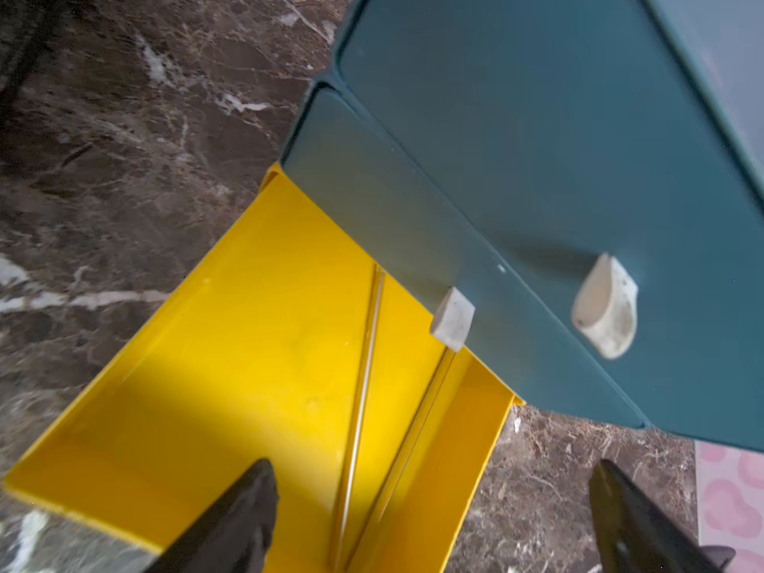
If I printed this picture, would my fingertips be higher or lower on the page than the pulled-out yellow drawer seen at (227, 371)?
The fingertips are lower in the picture.
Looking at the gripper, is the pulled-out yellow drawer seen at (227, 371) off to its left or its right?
The pulled-out yellow drawer seen at (227, 371)? left.
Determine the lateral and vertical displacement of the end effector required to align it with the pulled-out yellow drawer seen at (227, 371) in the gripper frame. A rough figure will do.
You'd move 0.12 m to the left and 0.06 m down.
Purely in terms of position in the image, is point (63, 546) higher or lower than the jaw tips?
In the image, point (63, 546) appears lower than the jaw tips.
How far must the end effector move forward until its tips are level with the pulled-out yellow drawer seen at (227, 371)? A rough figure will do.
I'd say 0.11 m.
